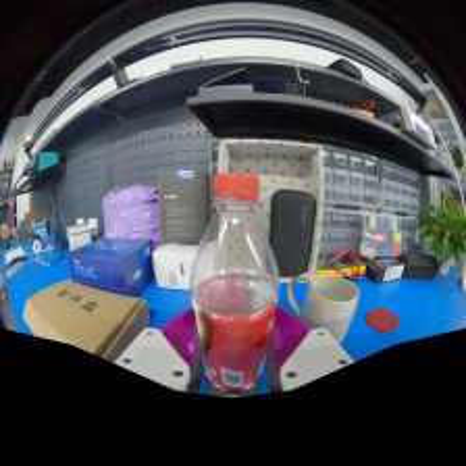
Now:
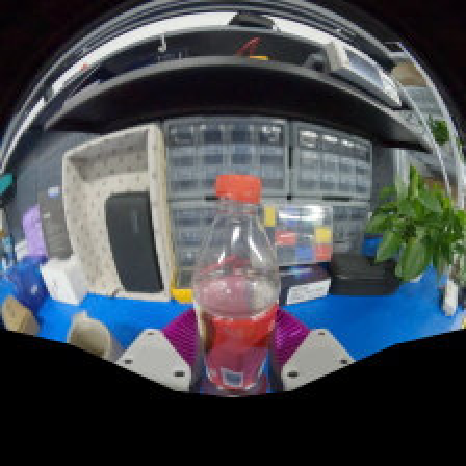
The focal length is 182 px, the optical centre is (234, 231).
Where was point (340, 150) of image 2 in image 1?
[403, 180]
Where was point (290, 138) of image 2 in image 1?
[379, 170]
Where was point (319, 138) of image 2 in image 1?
[393, 171]
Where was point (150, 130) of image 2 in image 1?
[320, 149]
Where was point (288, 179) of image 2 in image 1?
[378, 199]
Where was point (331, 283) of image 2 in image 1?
[404, 268]
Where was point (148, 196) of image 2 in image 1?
[315, 197]
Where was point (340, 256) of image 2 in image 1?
[406, 253]
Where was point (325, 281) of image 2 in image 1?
[401, 267]
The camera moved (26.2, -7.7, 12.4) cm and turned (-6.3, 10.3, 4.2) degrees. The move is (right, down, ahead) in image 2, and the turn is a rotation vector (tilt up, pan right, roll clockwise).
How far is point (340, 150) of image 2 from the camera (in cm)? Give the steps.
Match in image 1: (403, 180)
Lens distortion: too large to triangulate
Estimated depth: about 37.8 cm
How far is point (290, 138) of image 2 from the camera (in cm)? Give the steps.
Match in image 1: (379, 170)
Lens distortion: too large to triangulate
Estimated depth: about 35.7 cm
